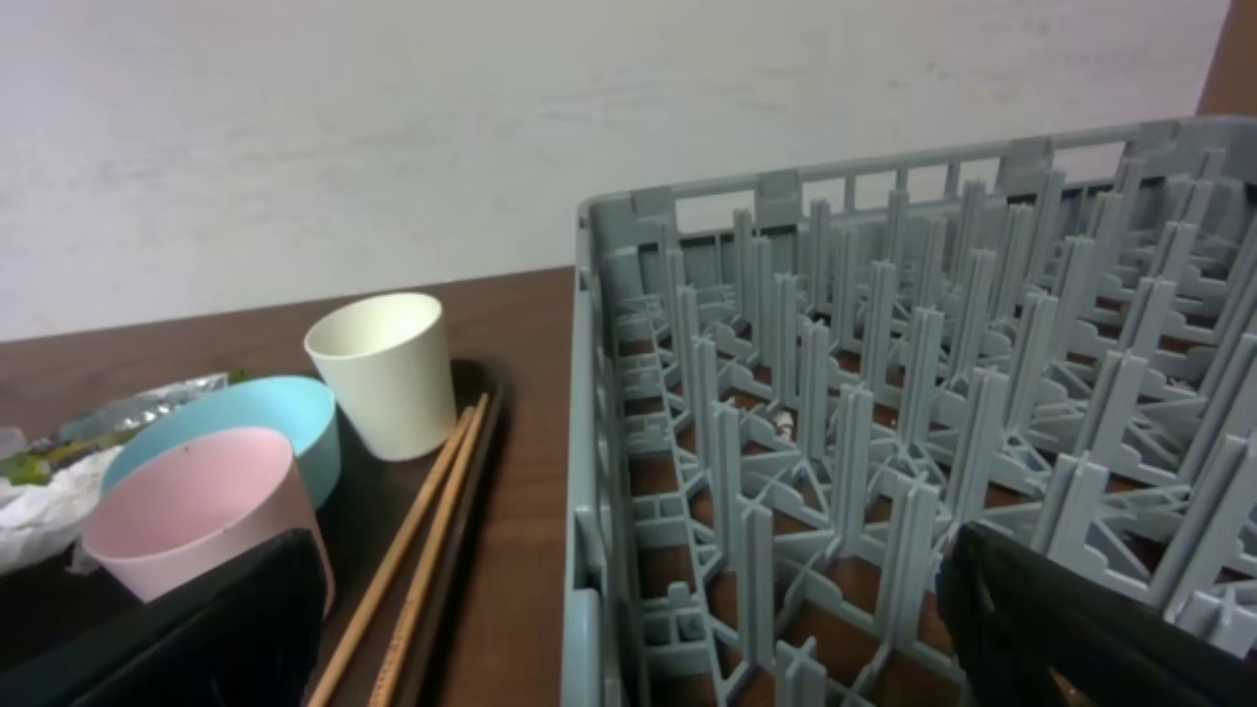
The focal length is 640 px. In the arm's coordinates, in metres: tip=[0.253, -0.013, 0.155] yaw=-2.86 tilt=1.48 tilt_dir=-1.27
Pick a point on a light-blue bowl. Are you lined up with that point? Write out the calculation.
Light-blue bowl: at (285, 403)
Going straight down, the gripper lands: below the image
Error right in the image ≈ -0.227 m
Error up in the image ≈ 0.253 m
Image right, in the arm's axes = (cos(yaw), sin(yaw)) = (cos(-2.86), sin(-2.86)) = (-0.961, -0.278)
Image up, in the arm's axes = (-sin(yaw), cos(yaw)) = (0.278, -0.961)
Move = error right · image right + error up · image up = -0.227 · (-0.961, -0.278) + 0.253 · (0.278, -0.961) = (0.288, -0.180) m
New position = tip + move = (0.253, -0.013) + (0.288, -0.180) = (0.541, -0.193) m
Length of the move = √(0.288² + (-0.180)²) = 0.340 m
Lined up (within 0.02 m)? 0.340 ≥ 0.02, so no
